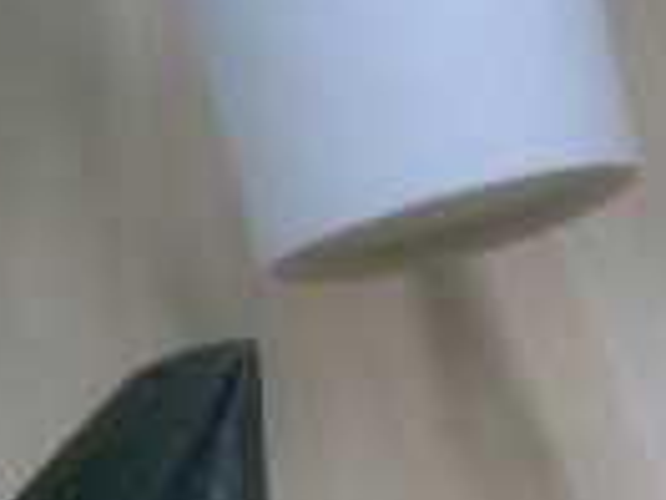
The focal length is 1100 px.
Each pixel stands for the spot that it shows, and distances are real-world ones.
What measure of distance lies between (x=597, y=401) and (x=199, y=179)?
95 millimetres

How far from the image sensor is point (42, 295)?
0.217m

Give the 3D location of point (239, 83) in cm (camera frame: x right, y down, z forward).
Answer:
(-1.1, -2.0, 14.0)

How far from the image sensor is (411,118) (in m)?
0.128

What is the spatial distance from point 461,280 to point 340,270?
0.205ft

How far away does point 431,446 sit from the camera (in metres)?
0.182

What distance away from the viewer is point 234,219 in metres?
0.223

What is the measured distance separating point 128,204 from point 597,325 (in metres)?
0.097

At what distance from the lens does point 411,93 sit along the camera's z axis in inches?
5.06

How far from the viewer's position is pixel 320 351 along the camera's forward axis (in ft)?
0.652

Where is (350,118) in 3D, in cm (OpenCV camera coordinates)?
(0.3, -1.5, 13.0)

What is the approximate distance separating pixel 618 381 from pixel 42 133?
0.440 ft

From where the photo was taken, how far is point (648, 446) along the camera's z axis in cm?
17.6

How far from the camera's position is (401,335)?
19.8 centimetres

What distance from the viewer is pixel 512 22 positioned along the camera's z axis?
0.130 metres

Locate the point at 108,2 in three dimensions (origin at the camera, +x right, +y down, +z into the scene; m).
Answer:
(-0.051, -0.057, 0.274)

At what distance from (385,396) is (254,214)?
59 mm
